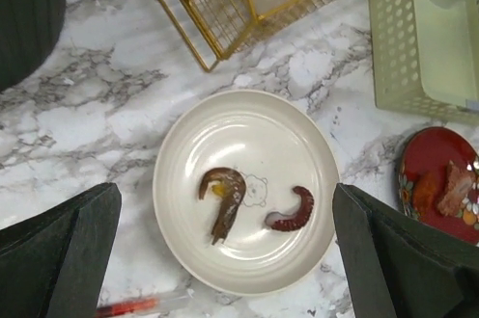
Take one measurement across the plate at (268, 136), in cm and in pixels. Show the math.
True size ≈ 19.8 cm
Edge pixels: (245, 90), (245, 296)
Size in pixels = 296 - 90 = 206 px
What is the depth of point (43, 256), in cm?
9.2
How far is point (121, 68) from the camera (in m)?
0.367
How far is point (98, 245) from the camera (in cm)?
12.6
